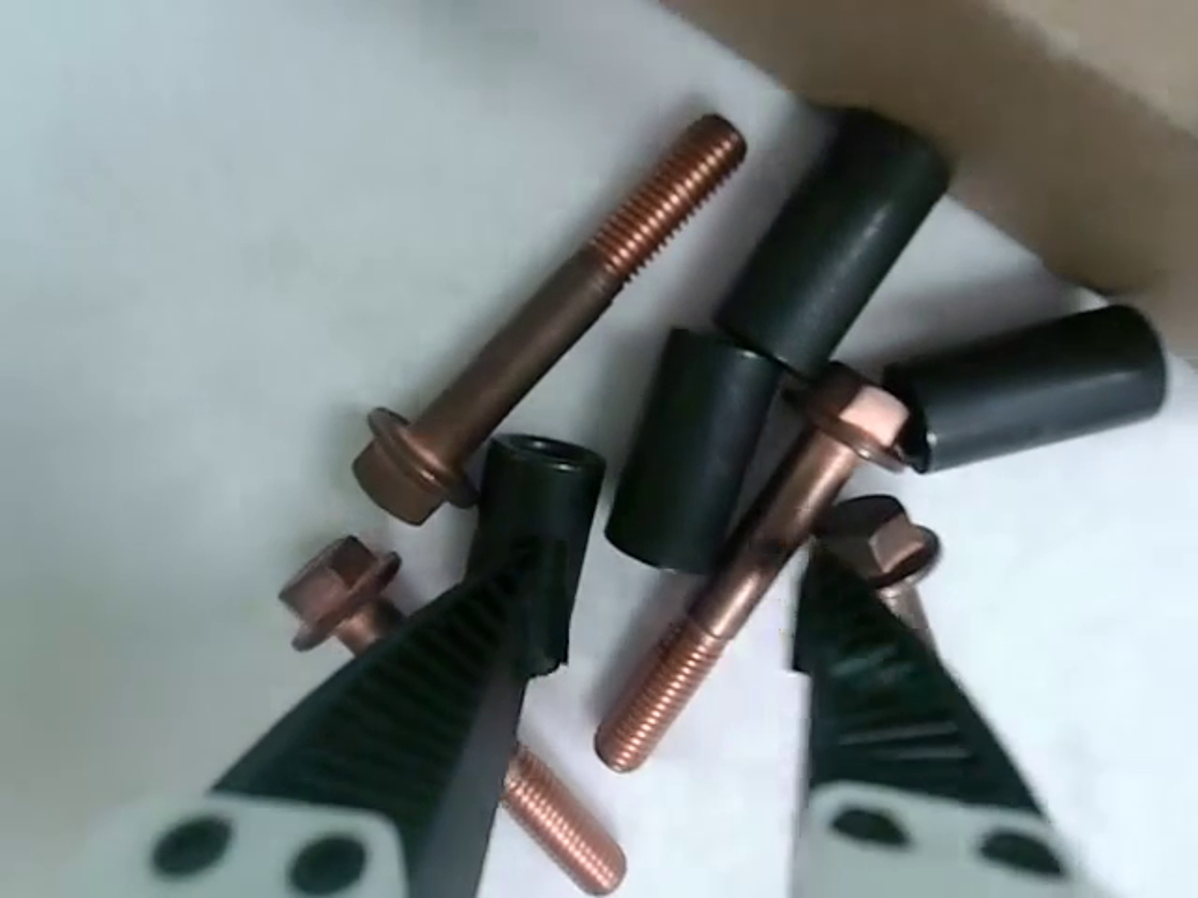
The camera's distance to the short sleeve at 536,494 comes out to 0.12 metres.
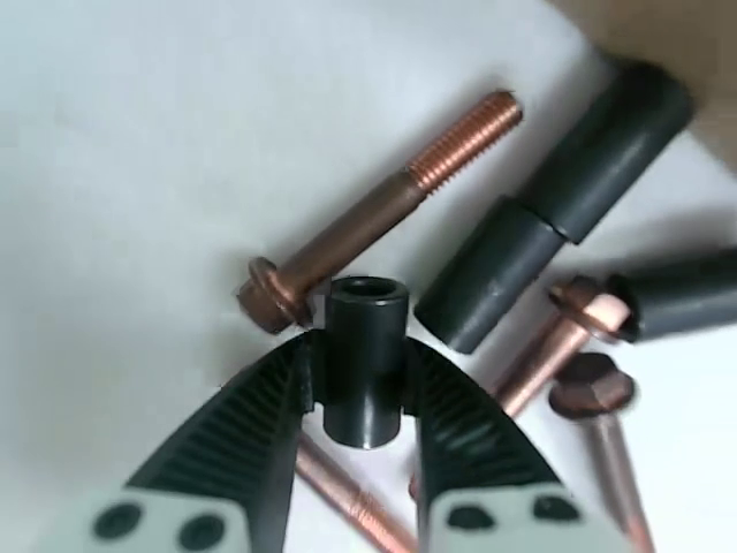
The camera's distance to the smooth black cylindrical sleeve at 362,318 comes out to 0.11 metres.
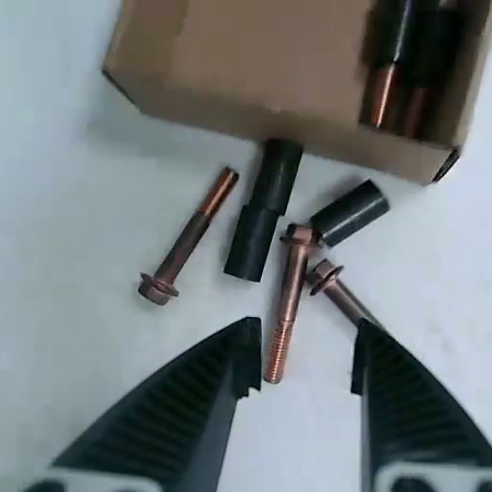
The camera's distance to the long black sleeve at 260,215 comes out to 0.22 metres.
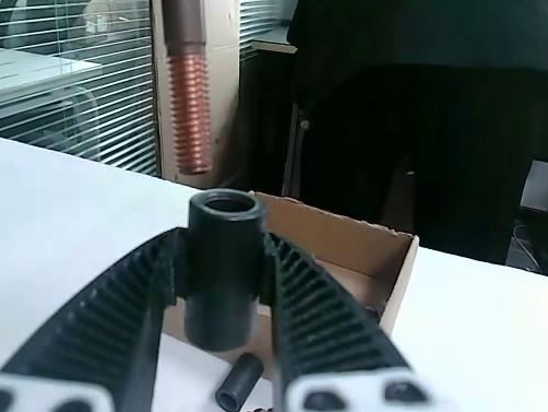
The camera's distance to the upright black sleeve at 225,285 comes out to 0.13 metres.
